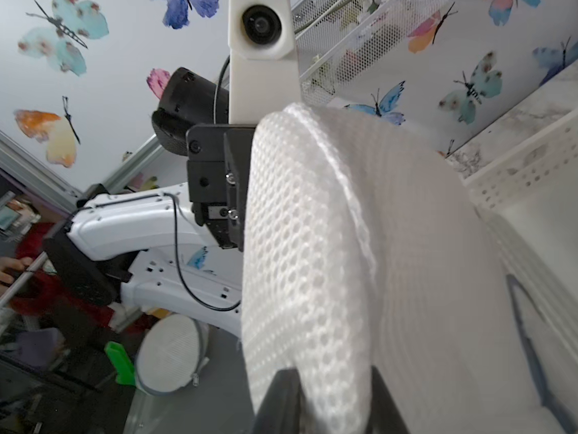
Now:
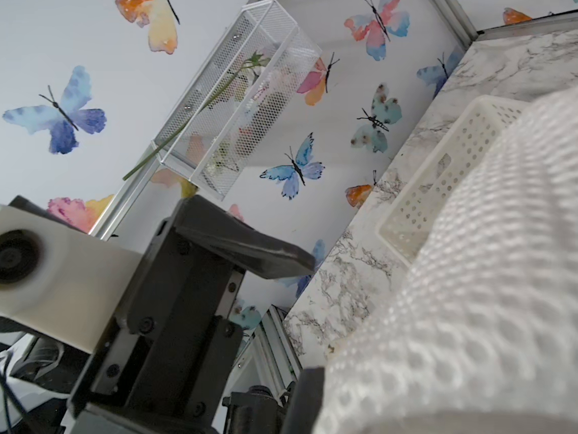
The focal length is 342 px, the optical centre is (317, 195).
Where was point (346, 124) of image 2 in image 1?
[440, 82]
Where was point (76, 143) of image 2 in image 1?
[186, 21]
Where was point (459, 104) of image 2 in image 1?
[573, 97]
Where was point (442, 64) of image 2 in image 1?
[564, 50]
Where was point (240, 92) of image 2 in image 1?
[348, 18]
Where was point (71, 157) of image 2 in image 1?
[179, 34]
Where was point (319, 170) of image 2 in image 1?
[398, 121]
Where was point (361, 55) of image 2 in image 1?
[481, 14]
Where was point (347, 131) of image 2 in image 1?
[439, 91]
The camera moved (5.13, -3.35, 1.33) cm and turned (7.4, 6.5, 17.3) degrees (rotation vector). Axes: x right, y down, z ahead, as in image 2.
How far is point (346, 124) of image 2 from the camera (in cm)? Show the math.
Match in image 1: (440, 82)
Lens distortion: small, but non-square pixels can throw off triangulation
Depth ≈ 76.0 cm
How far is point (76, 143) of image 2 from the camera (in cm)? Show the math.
Match in image 1: (186, 21)
Lens distortion: small, but non-square pixels can throw off triangulation
Depth ≈ 58.3 cm
